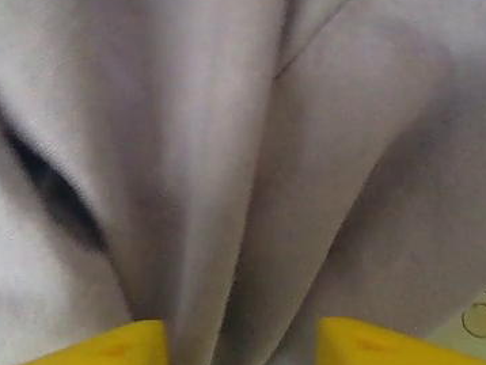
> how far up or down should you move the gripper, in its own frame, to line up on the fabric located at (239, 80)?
38mm up.
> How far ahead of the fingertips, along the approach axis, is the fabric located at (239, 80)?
31mm forward.
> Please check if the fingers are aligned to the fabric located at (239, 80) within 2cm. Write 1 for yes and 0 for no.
0
